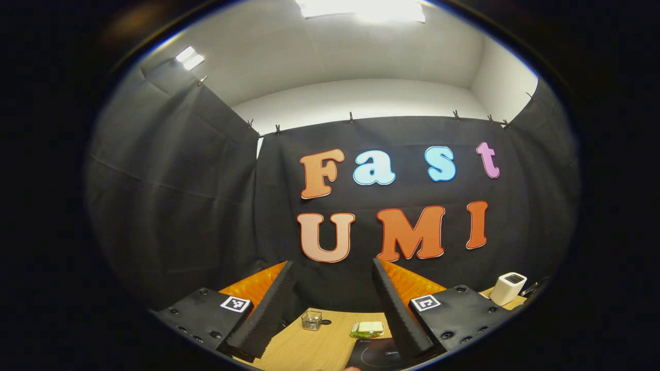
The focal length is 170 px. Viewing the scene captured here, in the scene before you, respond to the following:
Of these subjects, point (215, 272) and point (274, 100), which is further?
point (274, 100)

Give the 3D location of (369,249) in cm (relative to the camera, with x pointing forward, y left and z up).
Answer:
(73.6, -19.8, -35.1)

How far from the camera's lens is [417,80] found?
1734mm

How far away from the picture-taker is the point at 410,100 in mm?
1630

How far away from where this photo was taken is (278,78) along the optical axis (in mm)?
1816

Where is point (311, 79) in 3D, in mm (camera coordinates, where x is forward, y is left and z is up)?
(1918, 261, 1783)

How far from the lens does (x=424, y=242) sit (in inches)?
25.63

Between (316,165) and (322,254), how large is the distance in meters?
0.563

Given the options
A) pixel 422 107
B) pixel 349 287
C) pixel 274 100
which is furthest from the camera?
pixel 274 100

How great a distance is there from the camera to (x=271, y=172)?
100.0 centimetres

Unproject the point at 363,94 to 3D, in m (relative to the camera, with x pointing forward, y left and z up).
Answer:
(1.797, -0.444, 1.364)

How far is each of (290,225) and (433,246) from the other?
0.785 metres

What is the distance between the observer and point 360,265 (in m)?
0.733

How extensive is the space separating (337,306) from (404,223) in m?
0.664

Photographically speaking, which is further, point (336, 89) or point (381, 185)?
point (336, 89)

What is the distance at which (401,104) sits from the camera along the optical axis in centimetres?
164.2

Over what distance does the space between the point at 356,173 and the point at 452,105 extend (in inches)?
78.48

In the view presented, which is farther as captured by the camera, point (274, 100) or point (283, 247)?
point (274, 100)

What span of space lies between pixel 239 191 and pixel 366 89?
80.66 inches

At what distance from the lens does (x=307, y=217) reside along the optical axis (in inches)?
34.50

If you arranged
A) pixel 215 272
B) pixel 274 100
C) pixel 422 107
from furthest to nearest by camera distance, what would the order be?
pixel 274 100, pixel 422 107, pixel 215 272

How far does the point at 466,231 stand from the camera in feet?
1.919

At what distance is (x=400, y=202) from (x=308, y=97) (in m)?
2.038
